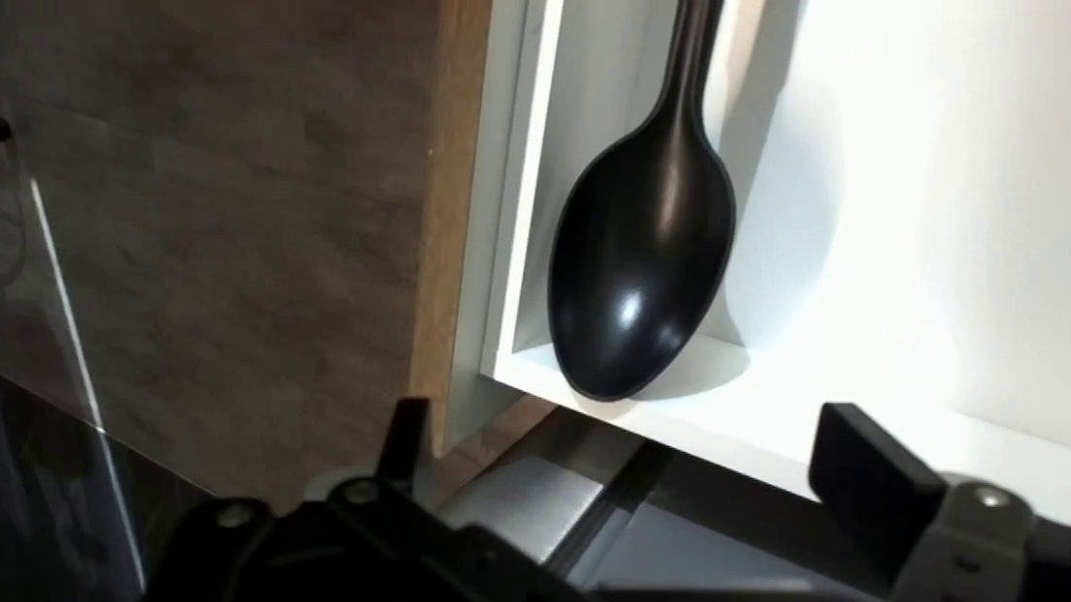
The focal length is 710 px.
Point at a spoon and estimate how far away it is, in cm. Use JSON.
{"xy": [641, 253], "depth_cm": 24.6}
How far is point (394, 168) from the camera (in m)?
1.257
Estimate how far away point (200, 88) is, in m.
1.431
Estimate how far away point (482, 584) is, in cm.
8.7
